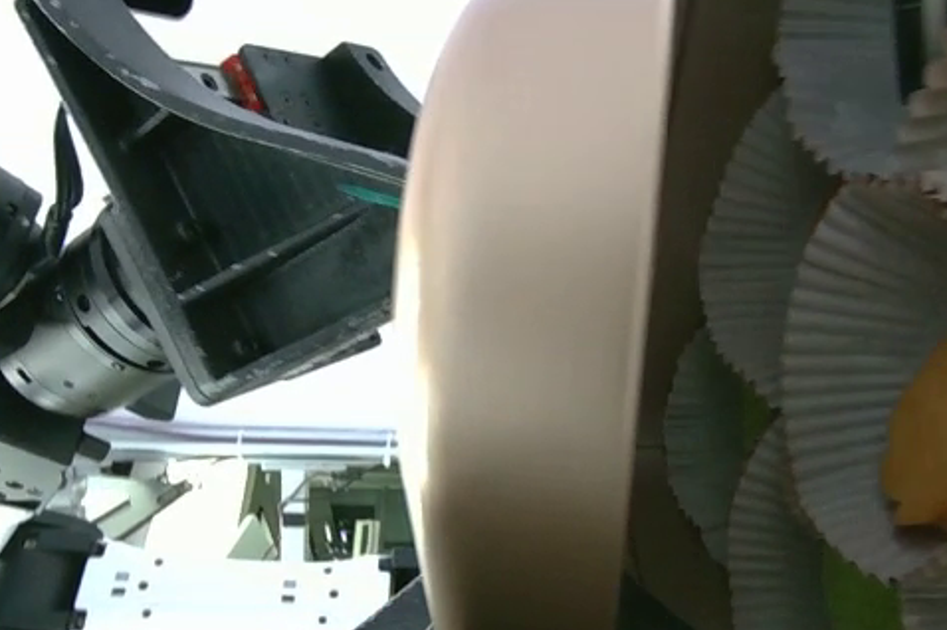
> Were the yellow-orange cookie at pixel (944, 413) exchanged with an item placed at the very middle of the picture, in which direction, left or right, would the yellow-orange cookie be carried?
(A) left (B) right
(A) left
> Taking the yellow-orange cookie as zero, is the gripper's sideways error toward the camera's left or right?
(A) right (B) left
(B) left
